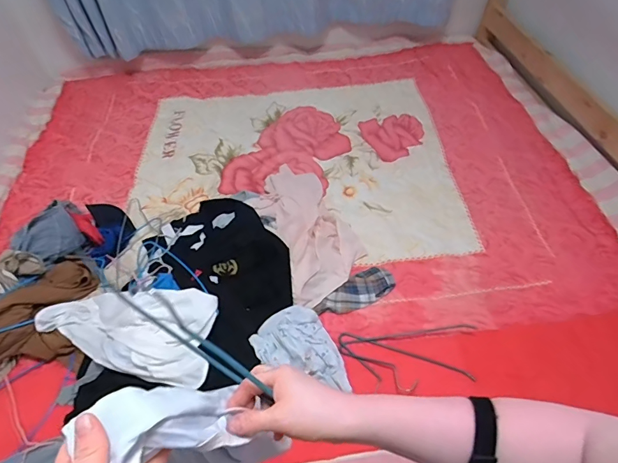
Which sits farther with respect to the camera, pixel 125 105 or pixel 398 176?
pixel 125 105

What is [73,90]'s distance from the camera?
174.2cm

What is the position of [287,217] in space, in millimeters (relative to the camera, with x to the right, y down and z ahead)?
(-62, -40, 1219)

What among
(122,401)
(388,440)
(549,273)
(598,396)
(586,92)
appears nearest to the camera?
(122,401)

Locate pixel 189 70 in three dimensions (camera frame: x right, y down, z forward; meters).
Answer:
(-0.540, -0.725, 1.856)

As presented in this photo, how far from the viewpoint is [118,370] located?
3.058ft

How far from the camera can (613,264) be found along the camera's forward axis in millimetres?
1185

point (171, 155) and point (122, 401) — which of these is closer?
point (122, 401)

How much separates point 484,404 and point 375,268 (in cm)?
80.9

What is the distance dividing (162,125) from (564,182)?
148.7cm

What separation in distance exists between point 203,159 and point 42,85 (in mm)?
785

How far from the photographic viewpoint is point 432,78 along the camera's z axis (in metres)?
1.770

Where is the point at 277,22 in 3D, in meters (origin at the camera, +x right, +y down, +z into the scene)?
(-0.135, -0.887, 1.746)

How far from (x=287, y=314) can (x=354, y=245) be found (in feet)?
1.066

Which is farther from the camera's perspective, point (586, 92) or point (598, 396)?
point (586, 92)

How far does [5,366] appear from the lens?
1.025m

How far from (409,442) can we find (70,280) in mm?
1046

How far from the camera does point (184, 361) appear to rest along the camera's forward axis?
35.54 inches

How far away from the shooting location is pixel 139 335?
0.939 meters

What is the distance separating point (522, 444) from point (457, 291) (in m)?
0.845

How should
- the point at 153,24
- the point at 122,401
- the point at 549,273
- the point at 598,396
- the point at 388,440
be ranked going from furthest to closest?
the point at 153,24, the point at 549,273, the point at 598,396, the point at 388,440, the point at 122,401

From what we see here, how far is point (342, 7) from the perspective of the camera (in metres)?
1.751

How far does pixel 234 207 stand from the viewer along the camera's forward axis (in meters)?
1.277
